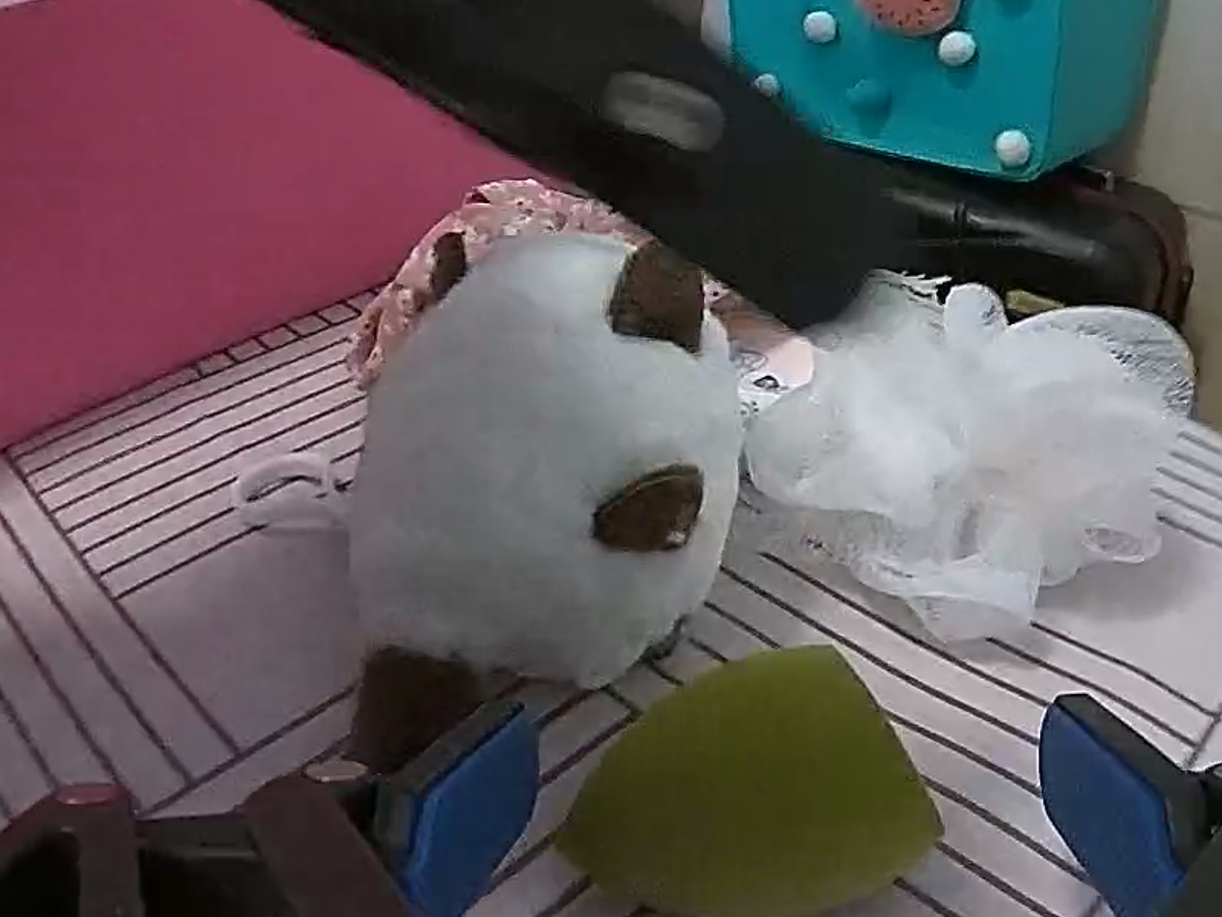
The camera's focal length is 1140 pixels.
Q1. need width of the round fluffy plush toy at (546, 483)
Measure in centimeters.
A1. 6.8 cm.

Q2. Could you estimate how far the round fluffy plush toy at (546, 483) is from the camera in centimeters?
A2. 17.5 cm.

